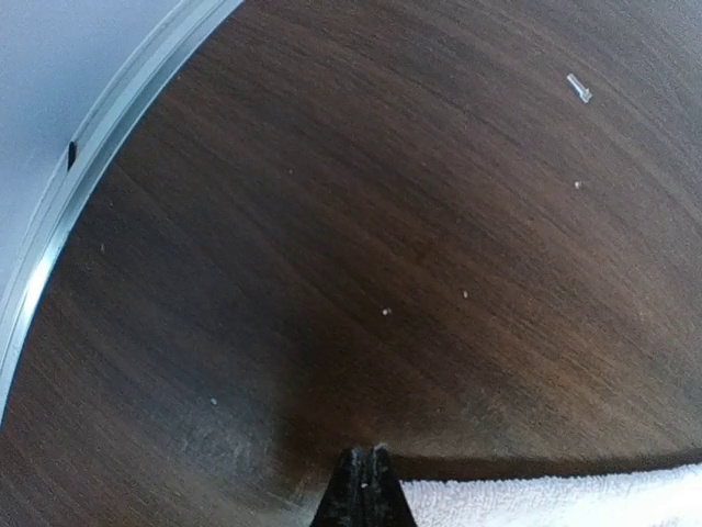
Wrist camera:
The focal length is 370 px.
**Distance of the spot at x=98, y=444 from the lens (cm)?**
10.4

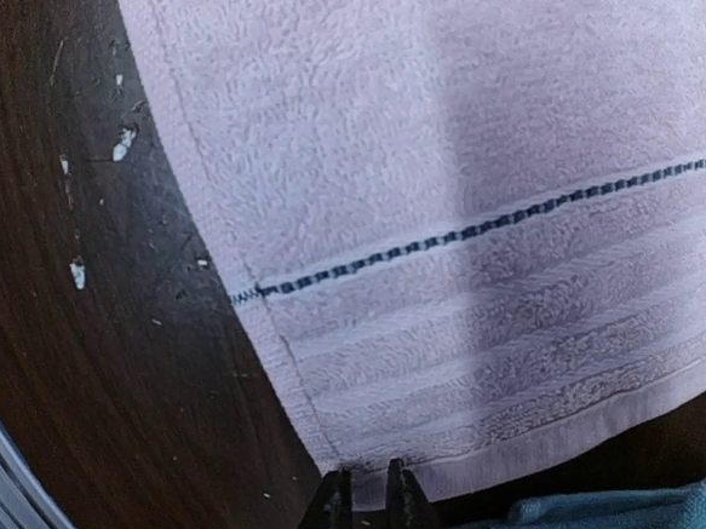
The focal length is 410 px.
**Distance of the spot at x=699, y=246 from the lens (cm)?**
8.0

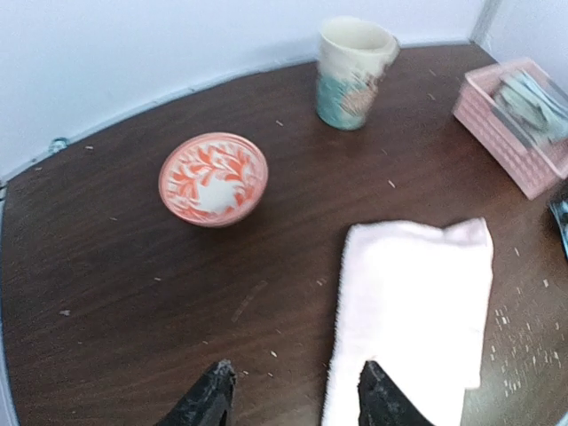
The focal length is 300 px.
**Distance of the spot at x=307, y=98 from the lens (cm)?**
44.0

